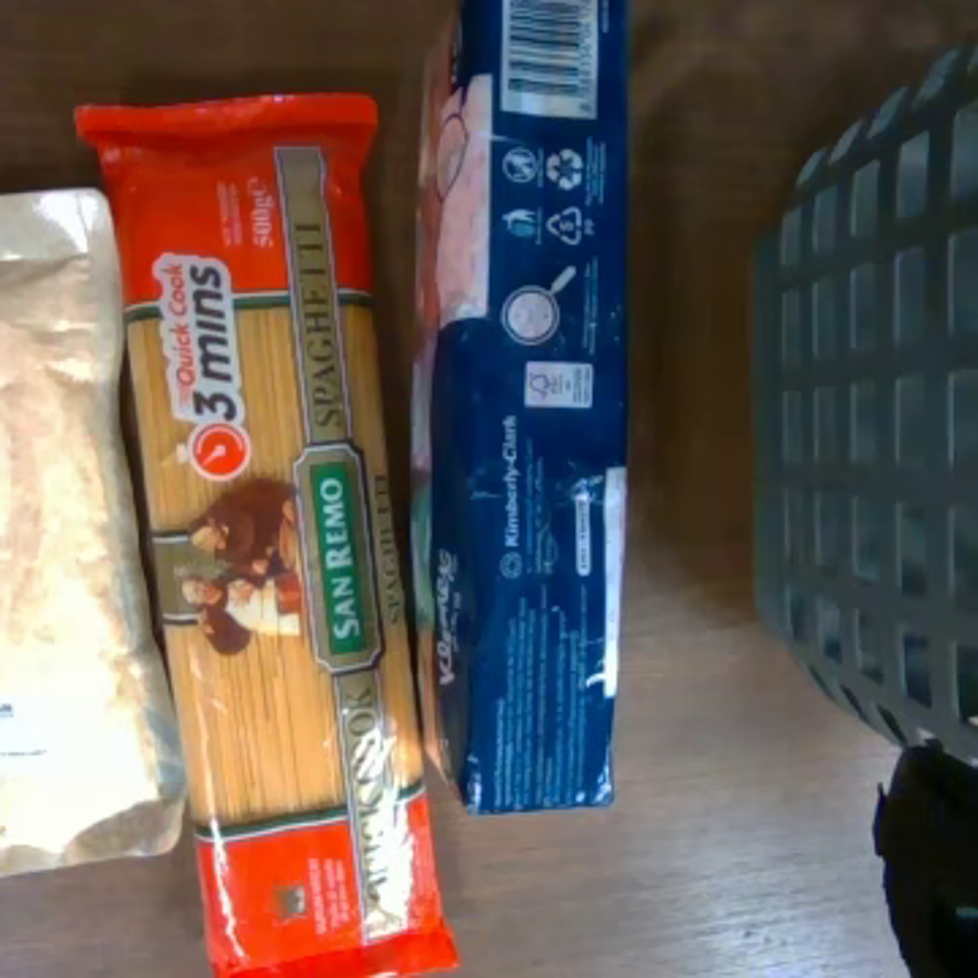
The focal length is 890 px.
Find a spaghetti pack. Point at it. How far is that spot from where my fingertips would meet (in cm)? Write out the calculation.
Where the fingertips would meet: at (438, 803), depth ≈ 9.5 cm
Spaghetti pack: at (232, 172), depth ≈ 29.4 cm
Ahead = object depth − fingertip depth = 29.4 − 9.5 = 19.9 cm
Right of the fingertips ≈ -7.1 cm
Down from the fingertips ≈ -14.0 cm
Total distance = √(ahead² + right² + down²) = √(19.9² + (-7.1)² + (-14.0)²) = 25.3 cm
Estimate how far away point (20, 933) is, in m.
0.32
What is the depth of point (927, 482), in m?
0.25
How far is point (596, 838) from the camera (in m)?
0.36
